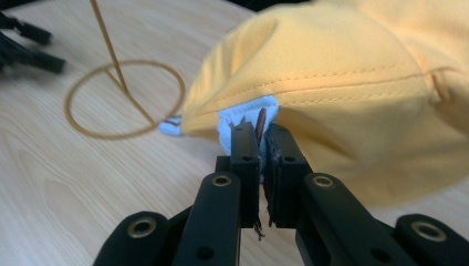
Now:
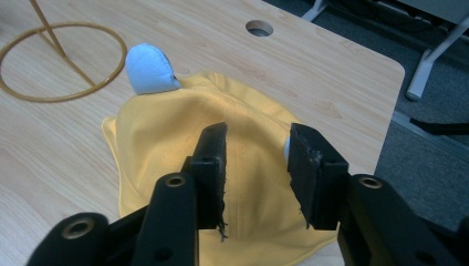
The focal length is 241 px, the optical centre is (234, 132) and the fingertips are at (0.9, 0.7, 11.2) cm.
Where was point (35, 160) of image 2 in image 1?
[95, 200]
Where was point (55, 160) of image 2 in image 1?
[114, 201]
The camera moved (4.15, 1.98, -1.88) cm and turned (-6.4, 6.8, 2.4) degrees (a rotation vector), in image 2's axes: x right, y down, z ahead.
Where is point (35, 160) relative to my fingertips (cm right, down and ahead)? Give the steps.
Match in image 1: (95, 200)
Lens distortion: small
With the camera's turn undone = (95, 200) rotated by (6.4, -6.8, -2.4) degrees = (61, 182)
Shift in x = 61 - 35 = 26 px
Pixels from centre = 61 - 234 = -173 px
Depth = (focal length * move right - pixels from centre * move ahead) / shift = (241 * 4.15 - (-173) * (-1.88)) / 26 = (1000.15 - 325.24) / 26 = 674.91 / 26 = 26.0 cm
Right of the camera = (x - centre x) * depth / focal length = (35 - 234) * 26.0 / 241 = -21.5 cm
Down from the camera = (y - centre y) * depth / focal length = (160 - 132) * 26.0 / 241 = 3.0 cm
Offset = (right, down, depth) - fingertips = (-21.5, 3.0, 26.0) - (0.9, 0.7, 11.2) = (-22.4, 2.3, 14.8) cm
Is that point where the fingertips would close? no
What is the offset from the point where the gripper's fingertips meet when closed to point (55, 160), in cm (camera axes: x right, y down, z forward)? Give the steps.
Match in image 1: (114, 201)
Lens distortion: small
With the camera's turn undone = (114, 201) rotated by (6.4, -6.8, -2.4) degrees = (83, 182)
Shift in x = 83 - 55 = 28 px
Pixels from centre = 83 - 234 = -151 px
Depth = (focal length * move right - pixels from centre * move ahead) / shift = (241 * 4.15 - (-151) * (-1.88)) / 28 = (1000.15 - 283.88) / 28 = 716.27 / 28 = 25.6 cm
Right of the camera = (x - centre x) * depth / focal length = (55 - 234) * 25.6 / 241 = -19.0 cm
Down from the camera = (y - centre y) * depth / focal length = (160 - 132) * 25.6 / 241 = 3.0 cm
Offset = (right, down, depth) - fingertips = (-19.0, 3.0, 25.6) - (0.9, 0.7, 11.2) = (-19.9, 2.3, 14.4) cm
Is that point where the fingertips would close? no
